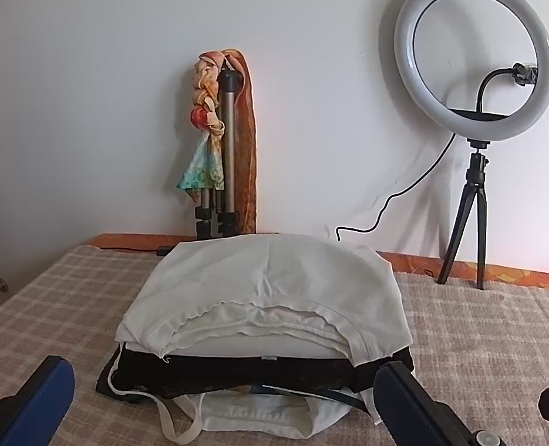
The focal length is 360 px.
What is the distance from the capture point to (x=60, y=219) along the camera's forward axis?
2.405 ft

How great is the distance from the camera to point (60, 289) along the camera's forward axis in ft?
1.617

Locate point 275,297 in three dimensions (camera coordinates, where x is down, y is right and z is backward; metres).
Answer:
(0.070, 0.001, -0.337)

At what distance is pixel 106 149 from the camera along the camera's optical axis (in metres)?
0.647

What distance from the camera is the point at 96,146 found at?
648 mm

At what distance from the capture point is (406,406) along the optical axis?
3.27 inches

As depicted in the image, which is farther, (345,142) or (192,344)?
(345,142)

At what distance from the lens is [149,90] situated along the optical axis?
58.9 cm

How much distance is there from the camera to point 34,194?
2.353 feet

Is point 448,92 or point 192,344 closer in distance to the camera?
point 192,344

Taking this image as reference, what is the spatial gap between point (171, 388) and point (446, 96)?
56.2 cm

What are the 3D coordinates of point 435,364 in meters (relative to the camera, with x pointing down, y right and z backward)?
(0.154, 0.188, -0.360)

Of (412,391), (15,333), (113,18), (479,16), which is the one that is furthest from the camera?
(113,18)

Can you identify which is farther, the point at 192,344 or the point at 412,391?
the point at 192,344

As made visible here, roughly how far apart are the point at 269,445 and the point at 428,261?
455 millimetres

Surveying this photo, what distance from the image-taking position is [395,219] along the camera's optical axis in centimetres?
61.0

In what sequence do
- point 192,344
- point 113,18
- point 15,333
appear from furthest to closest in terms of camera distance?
1. point 113,18
2. point 15,333
3. point 192,344

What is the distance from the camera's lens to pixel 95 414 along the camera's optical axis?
0.915ft

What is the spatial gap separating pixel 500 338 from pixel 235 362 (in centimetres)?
35.2

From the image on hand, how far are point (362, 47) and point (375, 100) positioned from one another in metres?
0.088

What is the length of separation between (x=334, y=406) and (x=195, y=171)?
0.409 meters

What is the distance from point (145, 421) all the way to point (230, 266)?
7.17 inches

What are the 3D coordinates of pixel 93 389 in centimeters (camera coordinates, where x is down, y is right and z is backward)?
(17.2, -18.3, -30.8)
